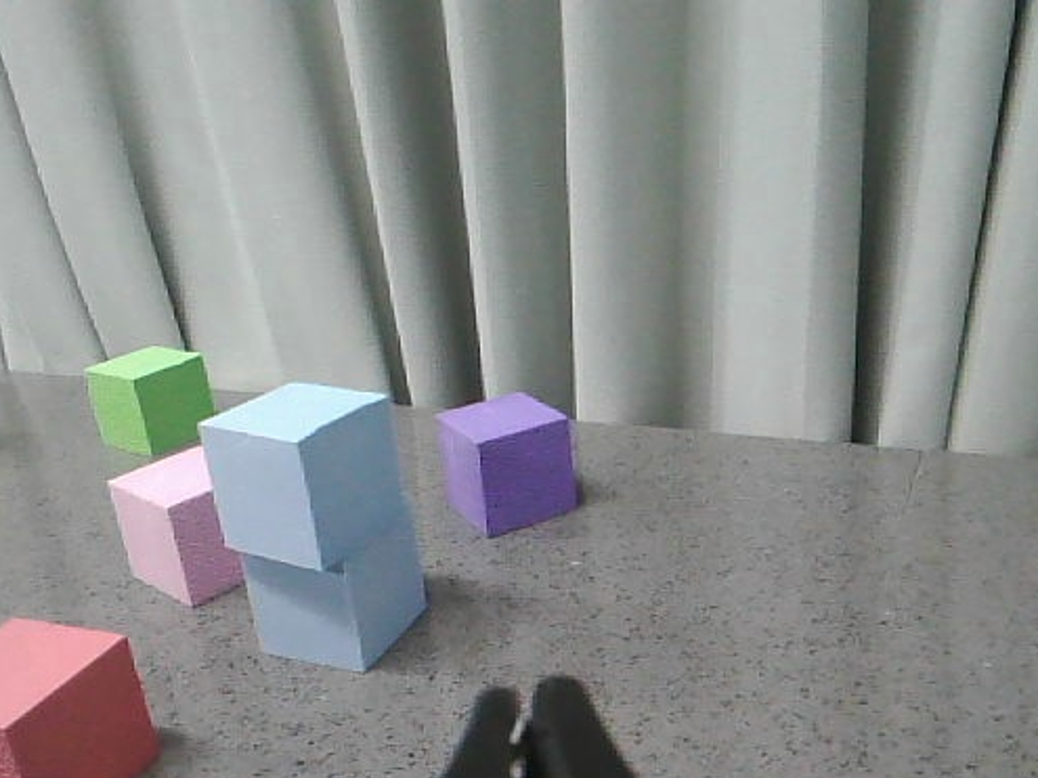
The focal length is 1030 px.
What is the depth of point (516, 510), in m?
0.60
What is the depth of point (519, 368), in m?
0.78
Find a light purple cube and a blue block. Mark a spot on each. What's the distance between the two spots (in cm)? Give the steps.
Light purple cube: at (506, 449), depth ≈ 58.0 cm
Blue block: at (303, 460), depth ≈ 42.5 cm
Difference across the image ≈ 8.1 cm
Depth difference = 58.0 - 42.5 = 15.5 cm
Total distance = √(difference across the image² + depth difference²) = √(8.1² + 15.5²) = 17.5 cm
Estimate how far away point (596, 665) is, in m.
0.47
